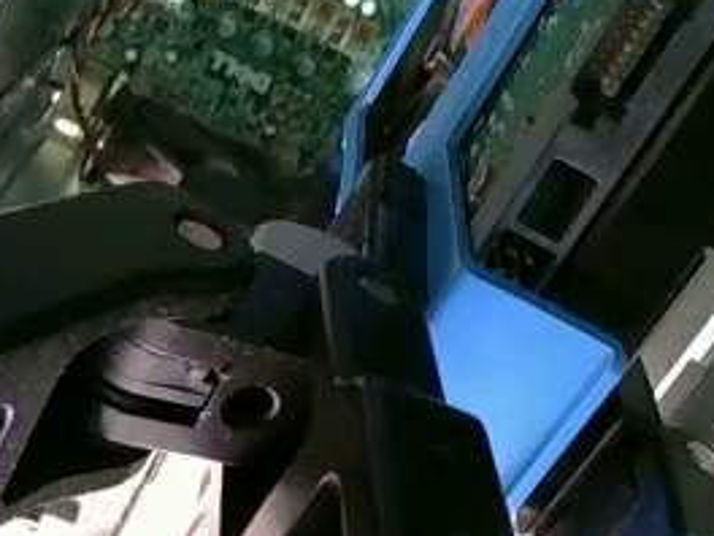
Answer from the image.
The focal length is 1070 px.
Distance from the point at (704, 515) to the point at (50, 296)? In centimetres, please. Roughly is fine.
7
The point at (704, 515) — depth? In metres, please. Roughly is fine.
0.11
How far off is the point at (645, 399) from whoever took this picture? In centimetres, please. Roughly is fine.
13
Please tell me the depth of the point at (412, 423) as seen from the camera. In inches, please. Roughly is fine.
4
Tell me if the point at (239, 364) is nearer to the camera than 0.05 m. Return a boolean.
False
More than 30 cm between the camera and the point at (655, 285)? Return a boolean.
False
